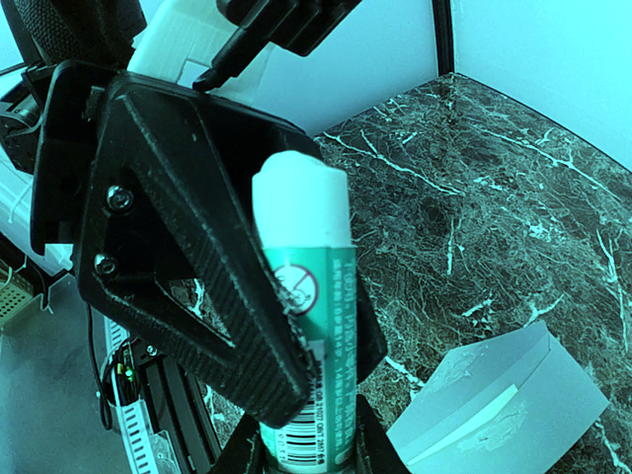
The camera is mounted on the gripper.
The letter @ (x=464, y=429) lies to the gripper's right.
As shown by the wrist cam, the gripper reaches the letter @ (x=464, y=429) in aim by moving down.
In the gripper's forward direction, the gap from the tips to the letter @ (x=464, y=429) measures 9.6 centimetres.
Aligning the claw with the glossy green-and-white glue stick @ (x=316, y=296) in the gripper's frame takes 0.2 centimetres to the right and 4.7 centimetres up.
